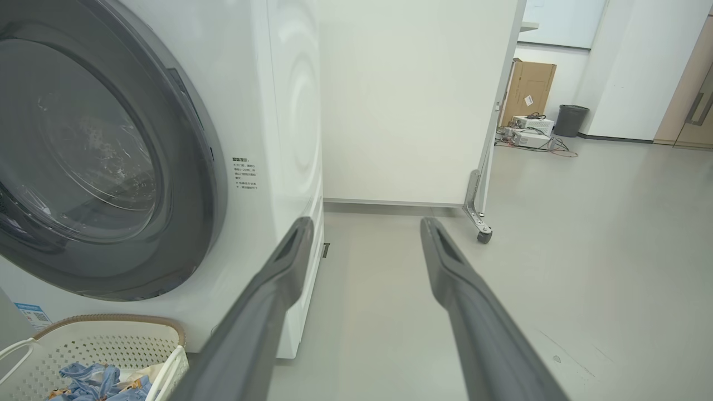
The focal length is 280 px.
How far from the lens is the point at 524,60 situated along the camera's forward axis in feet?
8.525

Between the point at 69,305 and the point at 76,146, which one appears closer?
the point at 76,146

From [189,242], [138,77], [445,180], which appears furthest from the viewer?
[445,180]

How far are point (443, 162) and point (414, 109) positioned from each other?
22.4 centimetres

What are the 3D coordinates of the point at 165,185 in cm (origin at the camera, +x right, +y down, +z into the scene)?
(-23.6, -4.2, 34.2)

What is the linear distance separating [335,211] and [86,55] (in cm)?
91.7

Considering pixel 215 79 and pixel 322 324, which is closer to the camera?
pixel 215 79

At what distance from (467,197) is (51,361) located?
121.8 cm

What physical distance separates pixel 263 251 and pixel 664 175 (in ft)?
8.239

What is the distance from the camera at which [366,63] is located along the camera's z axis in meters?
0.885

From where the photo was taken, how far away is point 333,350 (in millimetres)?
607

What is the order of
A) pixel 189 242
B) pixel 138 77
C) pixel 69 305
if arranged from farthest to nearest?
pixel 69 305 → pixel 189 242 → pixel 138 77

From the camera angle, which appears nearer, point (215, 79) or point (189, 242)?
point (215, 79)

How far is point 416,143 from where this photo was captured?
1001 mm

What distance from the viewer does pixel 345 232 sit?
102.3cm

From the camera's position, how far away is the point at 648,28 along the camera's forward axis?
6.865 ft

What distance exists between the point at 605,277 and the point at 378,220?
0.754m

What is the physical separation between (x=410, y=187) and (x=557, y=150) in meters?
1.770

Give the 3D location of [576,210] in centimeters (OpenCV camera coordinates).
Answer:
(99.8, -4.1, 122.4)

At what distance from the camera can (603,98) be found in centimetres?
237.3

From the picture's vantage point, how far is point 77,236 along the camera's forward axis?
41.6 cm

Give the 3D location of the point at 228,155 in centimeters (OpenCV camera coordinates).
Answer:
(-16.2, -8.1, 35.2)

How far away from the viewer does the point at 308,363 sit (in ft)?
1.894
